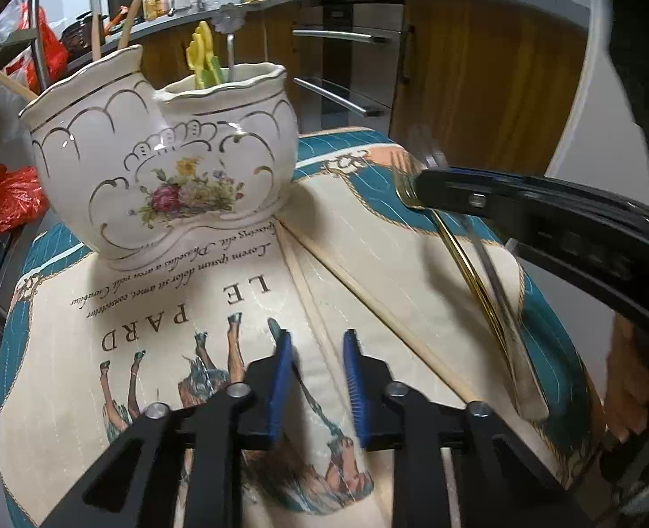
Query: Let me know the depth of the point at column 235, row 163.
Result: 0.133 m.
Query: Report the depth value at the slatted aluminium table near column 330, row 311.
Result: Not in this picture.
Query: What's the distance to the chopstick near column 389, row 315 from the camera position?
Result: 0.140 m.
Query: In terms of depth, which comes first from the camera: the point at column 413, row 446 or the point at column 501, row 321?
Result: The point at column 413, row 446.
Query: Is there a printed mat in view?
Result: Yes.
